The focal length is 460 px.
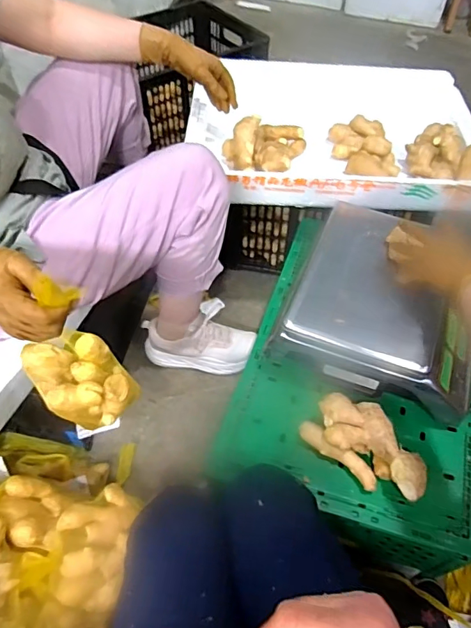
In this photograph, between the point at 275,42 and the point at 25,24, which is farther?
the point at 275,42

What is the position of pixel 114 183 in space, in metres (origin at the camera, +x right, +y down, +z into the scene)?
(-0.172, -0.186, 0.691)

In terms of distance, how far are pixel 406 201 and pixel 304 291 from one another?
0.343 m

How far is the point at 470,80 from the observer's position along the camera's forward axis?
2.065m

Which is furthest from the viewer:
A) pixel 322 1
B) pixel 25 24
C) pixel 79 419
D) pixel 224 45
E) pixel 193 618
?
pixel 322 1

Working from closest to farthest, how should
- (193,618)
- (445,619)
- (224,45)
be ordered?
(193,618) → (445,619) → (224,45)

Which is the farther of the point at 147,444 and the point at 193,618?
the point at 147,444

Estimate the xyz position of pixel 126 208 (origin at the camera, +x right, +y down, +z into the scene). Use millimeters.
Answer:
(-156, -150, 688)

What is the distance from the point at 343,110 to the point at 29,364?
0.917m

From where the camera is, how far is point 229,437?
709 millimetres

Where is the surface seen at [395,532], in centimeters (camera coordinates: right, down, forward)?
(22.7, 30.8, 61.0)

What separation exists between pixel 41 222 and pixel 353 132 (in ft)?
2.128

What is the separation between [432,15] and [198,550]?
8.517 ft

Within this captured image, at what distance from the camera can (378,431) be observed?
64.0cm

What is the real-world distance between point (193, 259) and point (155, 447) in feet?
1.300

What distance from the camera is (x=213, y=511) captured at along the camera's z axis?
528 millimetres

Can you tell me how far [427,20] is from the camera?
7.279 feet

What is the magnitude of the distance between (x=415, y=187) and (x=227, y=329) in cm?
47.2

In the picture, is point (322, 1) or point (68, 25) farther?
point (322, 1)

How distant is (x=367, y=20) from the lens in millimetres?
2276

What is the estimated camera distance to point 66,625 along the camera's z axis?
0.613 meters

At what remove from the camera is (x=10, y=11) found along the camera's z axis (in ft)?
2.520

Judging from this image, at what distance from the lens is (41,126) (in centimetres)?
86.7
